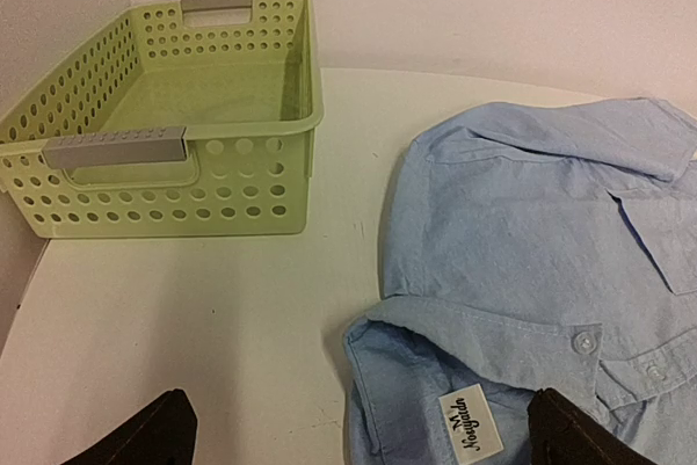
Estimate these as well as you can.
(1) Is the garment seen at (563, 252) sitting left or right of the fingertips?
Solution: Right.
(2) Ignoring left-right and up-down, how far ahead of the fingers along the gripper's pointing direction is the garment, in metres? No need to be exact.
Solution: 0.14 meters.
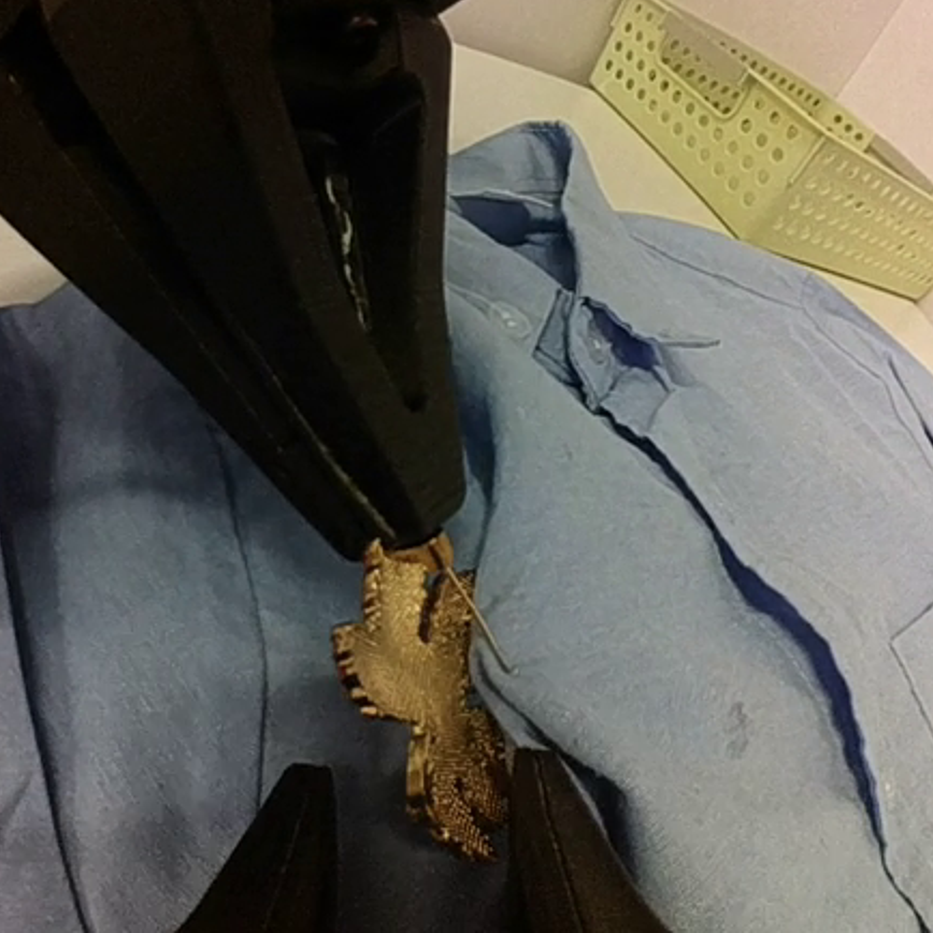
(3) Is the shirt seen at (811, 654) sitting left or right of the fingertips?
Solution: Right.
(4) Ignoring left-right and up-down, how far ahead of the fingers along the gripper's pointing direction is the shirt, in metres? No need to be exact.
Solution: 0.06 meters.
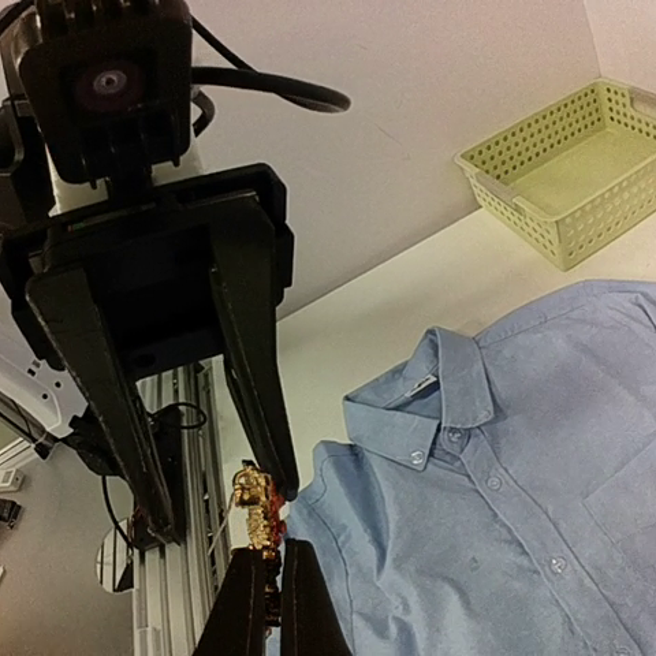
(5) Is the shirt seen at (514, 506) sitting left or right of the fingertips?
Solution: Right.
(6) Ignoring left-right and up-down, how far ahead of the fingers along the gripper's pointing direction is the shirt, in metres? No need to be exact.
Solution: 0.16 meters.
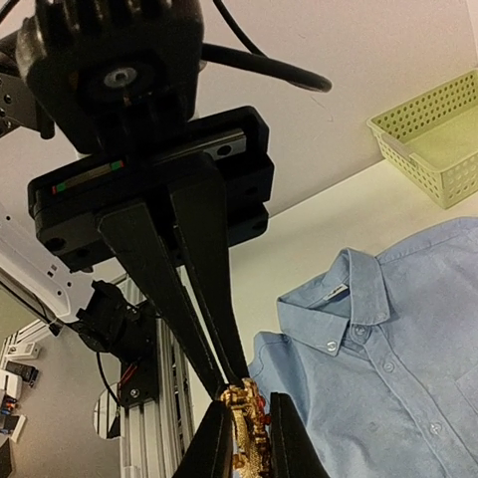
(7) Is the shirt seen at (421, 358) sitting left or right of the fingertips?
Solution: Right.
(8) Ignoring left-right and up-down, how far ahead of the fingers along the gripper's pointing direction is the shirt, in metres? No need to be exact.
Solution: 0.17 meters.
